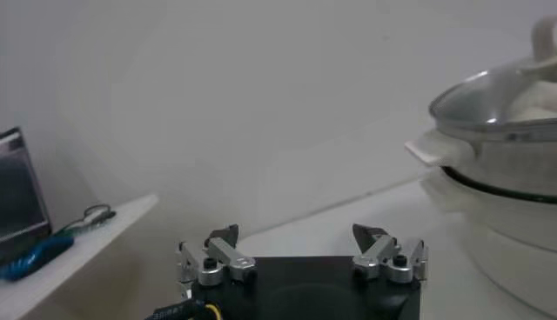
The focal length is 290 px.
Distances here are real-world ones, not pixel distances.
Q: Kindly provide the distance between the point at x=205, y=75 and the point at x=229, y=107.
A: 8.7 centimeters
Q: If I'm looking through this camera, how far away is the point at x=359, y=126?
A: 64.6 centimeters
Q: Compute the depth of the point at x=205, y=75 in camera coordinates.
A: 63.8 centimeters
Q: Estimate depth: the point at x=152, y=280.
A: 80.1 centimeters
